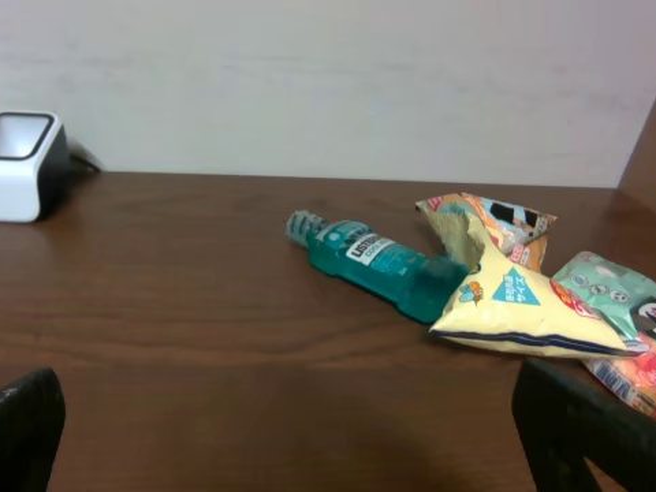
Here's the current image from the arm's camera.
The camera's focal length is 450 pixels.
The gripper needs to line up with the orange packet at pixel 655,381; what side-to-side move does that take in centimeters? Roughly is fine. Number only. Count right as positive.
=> +26
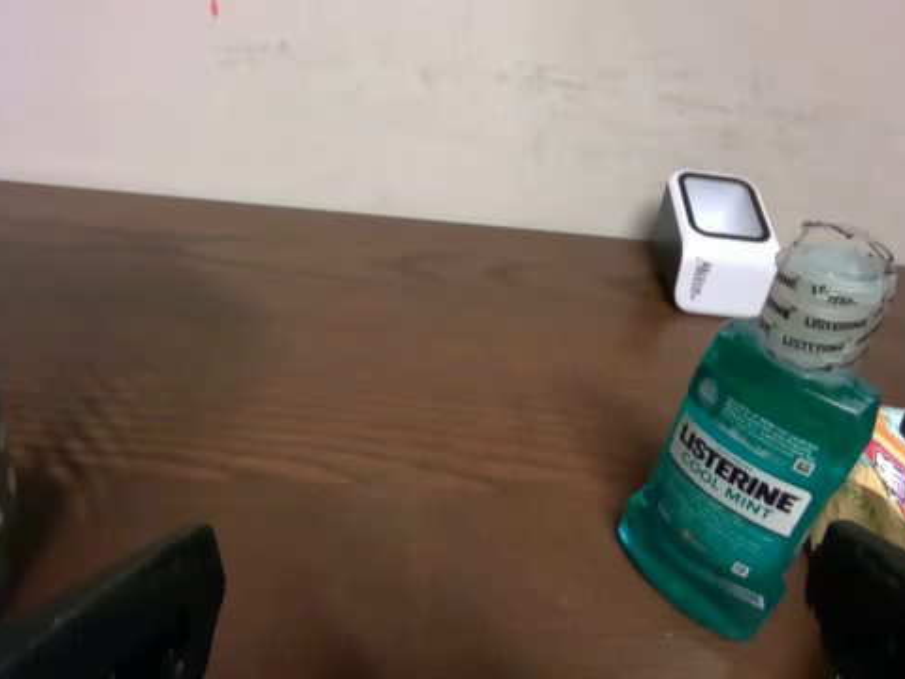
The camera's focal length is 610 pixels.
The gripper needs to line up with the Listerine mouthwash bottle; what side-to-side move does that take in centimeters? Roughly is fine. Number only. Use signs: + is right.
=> +9
